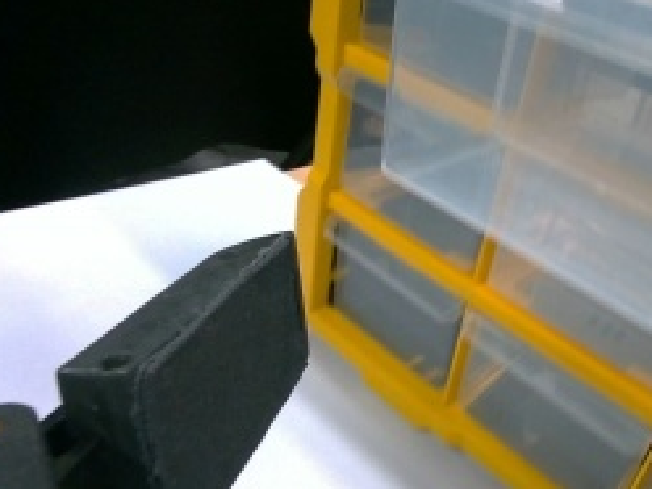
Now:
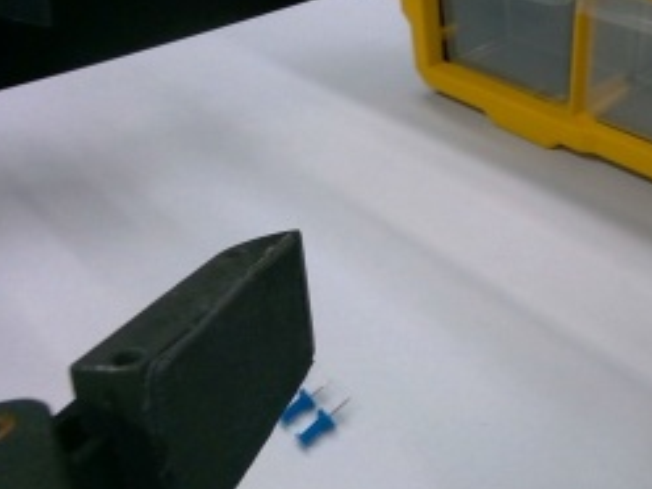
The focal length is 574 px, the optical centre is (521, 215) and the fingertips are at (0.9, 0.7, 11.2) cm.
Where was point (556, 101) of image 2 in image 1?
[432, 377]
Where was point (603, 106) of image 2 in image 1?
[475, 396]
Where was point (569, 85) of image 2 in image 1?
[445, 376]
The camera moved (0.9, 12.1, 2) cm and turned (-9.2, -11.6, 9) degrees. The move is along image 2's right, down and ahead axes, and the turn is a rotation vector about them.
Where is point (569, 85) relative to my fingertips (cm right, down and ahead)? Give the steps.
Same point in image 1: (445, 376)
Lens distortion: small
Corrected for the turn = (445, 376) rotated by (9.2, 11.6, -9) degrees = (580, 280)
Shift in y = 280 - 85 = 195 px
Pixels from centre = 280 - 215 = 65 px
Depth = (focal length * move down - pixels from centre * move ahead) / shift = (574 * 12.1 - 65 * 2) / 195 = (6945.4 - 130) / 195 = 6815.4 / 195 = 35.0 cm
Right of the camera = (x - centre x) * depth / focal length = (569 - 521) * 35.0 / 574 = 2.9 cm
Down from the camera = (y - centre y) * depth / focal length = (85 - 215) * 35.0 / 574 = -7.9 cm
From the fingertips = (right, down, depth) - fingertips = (2.9, -7.9, 35.0) - (0.9, 0.7, 11.2) = (2.0, -8.6, 23.8) cm
Is that point where the fingertips would close? no
